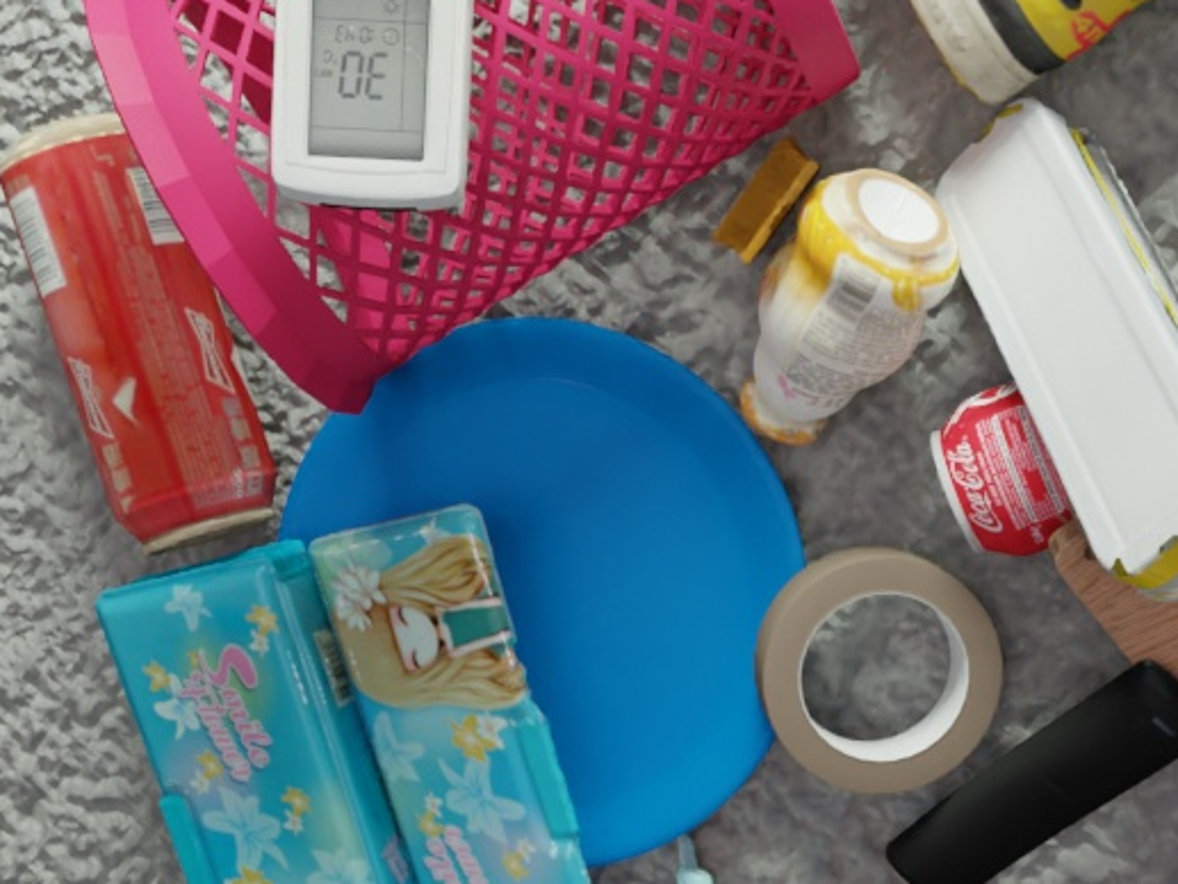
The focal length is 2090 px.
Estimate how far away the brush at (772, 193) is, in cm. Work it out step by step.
Edges: (803, 149), (731, 251)
Actual size across the line of sight ≈ 4.5 cm
Size in the image = sqrt((803 - 731)^2 + (251 - 149)^2) = 125 px
Depth = focal length * actual size / size in the image = 2090 * 4.5 / 125 = 75.2 cm
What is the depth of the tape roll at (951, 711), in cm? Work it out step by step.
Edges: (756, 670), (1004, 670)
Actual size across the line of sight ≈ 9.7 cm
Size in the image = 1004 - 756 = 248 px
Depth = focal length * actual size / size in the image = 2090 * 9.7 / 248 = 81.7 cm
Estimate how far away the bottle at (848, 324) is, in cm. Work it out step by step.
Edges: (918, 185), (760, 436)
Actual size across the line of sight ≈ 11.2 cm
Size in the image = sqrt((918 - 760)^2 + (436 - 185)^2) = 297 px
Depth = focal length * actual size / size in the image = 2090 * 11.2 / 297 = 78.8 cm
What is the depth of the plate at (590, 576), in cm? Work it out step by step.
Edges: (382, 378), (753, 773)
Actual size across the line of sight ≈ 22.1 cm
Size in the image = sqrt((753 - 382)^2 + (773 - 378)^2) = 542 px
Depth = focal length * actual size / size in the image = 2090 * 22.1 / 542 = 85.2 cm
